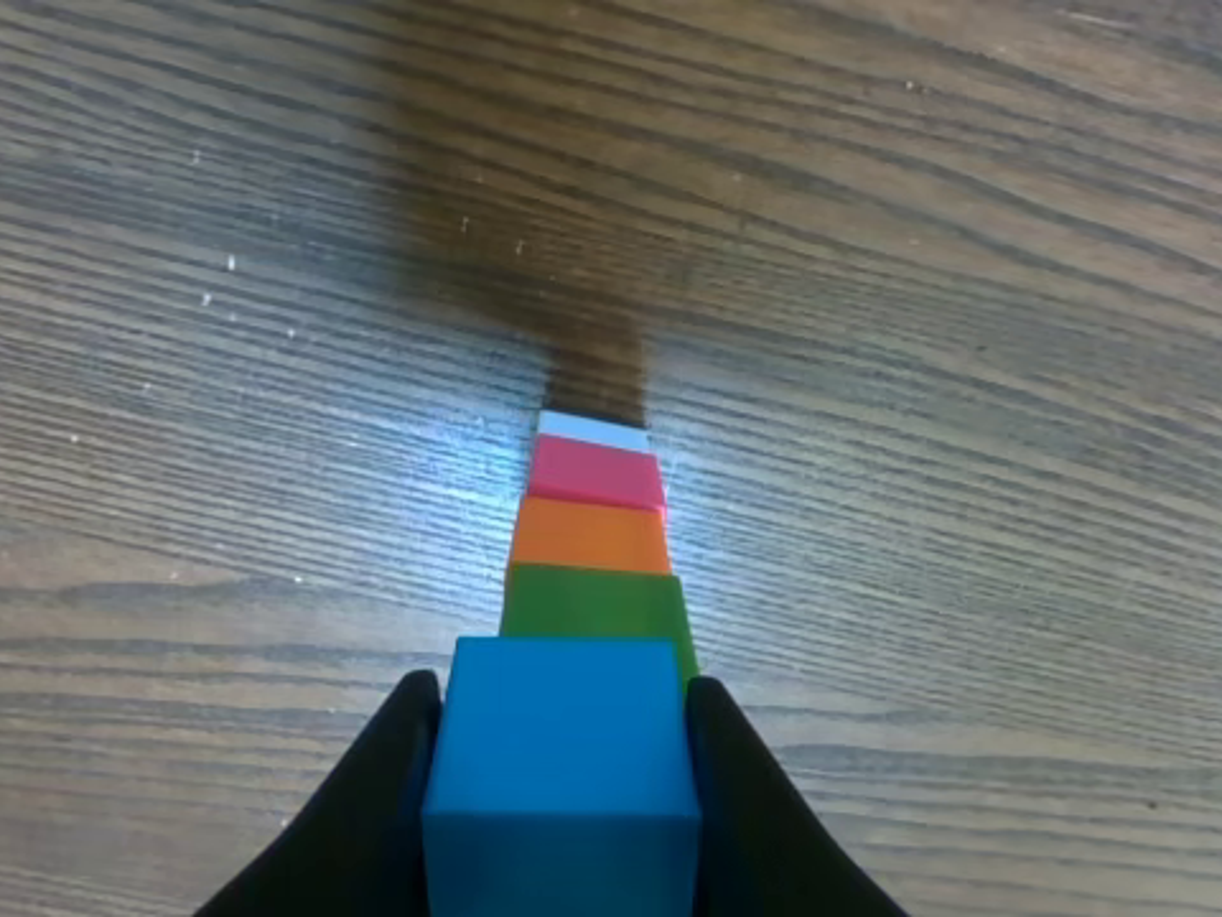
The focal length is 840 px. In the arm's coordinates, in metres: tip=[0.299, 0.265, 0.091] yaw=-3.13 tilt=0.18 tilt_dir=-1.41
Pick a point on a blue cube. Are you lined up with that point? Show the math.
Blue cube: at (561, 750)
Going straight down, the gripper lands at: (558, 723)
Error right in the picture ~ 0.000 m
Error up in the picture ~ 0.010 m (measured in the arm's xy plane; from this camera angle, the point appears below the landing spot)
Picture right, in the arm's axes = (cos(yaw), sin(yaw)) = (cos(-3.13), sin(-3.13)) = (-1.000, -0.012)
Picture up, in the arm's axes = (-sin(yaw), cos(yaw)) = (0.012, -1.000)
Move = error right * picture right + error up * picture up = 0.000 * (-1.000, -0.012) + 0.010 * (0.012, -1.000) = (0.000, -0.010) m
Goal = tip + move = (0.299, 0.265) + (0.000, -0.010) = (0.299, 0.255) m
Length of the move = sqrt(0.000**2 + (-0.010)**2) = 0.010 m
Lined up (within 0.02 m)? 0.010 < 0.02, so yes
